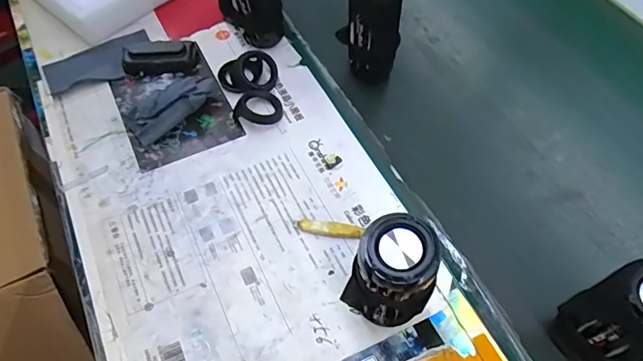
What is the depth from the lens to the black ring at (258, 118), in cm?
61.7
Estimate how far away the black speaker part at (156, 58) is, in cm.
66.5
